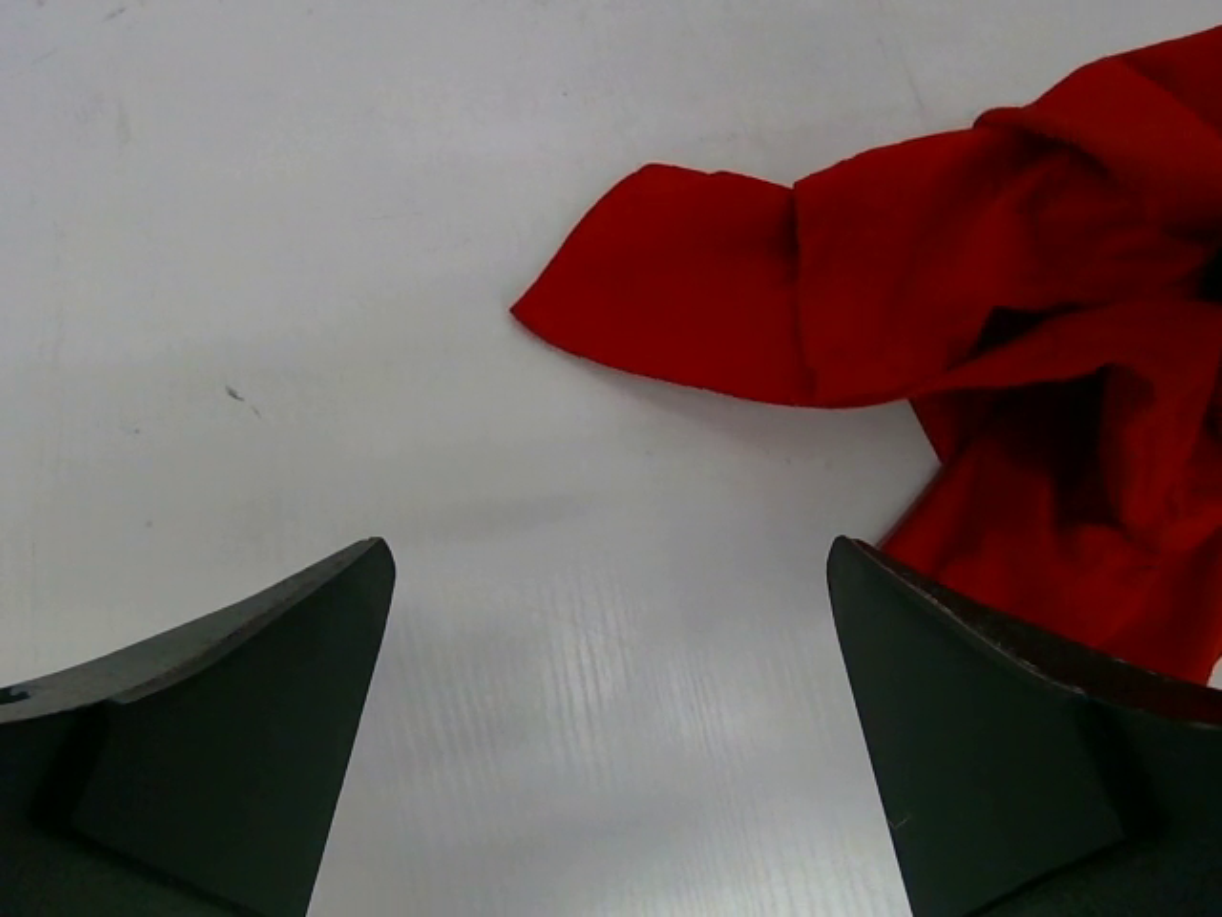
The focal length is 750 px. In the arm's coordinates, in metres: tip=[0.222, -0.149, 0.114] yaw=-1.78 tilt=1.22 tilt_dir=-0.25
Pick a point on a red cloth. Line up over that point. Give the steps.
Red cloth: pixel (1003, 272)
Where the gripper would land: (579, 624)
Error right in the picture ≈ 0.142 m
Error up in the picture ≈ 0.116 m
Picture right, in the arm's axes = (cos(yaw), sin(yaw)) = (cos(-1.78), sin(-1.78)) = (-0.208, -0.978)
Picture up, in the arm's axes = (-sin(yaw), cos(yaw)) = (0.978, -0.208)
Move = error right × picture right + error up × picture up = 0.142 × (-0.208, -0.978) + 0.116 × (0.978, -0.208) = (0.084, -0.163) m
New position = tip + move = (0.222, -0.149) + (0.084, -0.163) = (0.306, -0.312) m
Length of the move = √(0.084² + (-0.163)²) = 0.183 m
Lined up to begin with (within 0.02 m)? 0.183 ≥ 0.02, so no
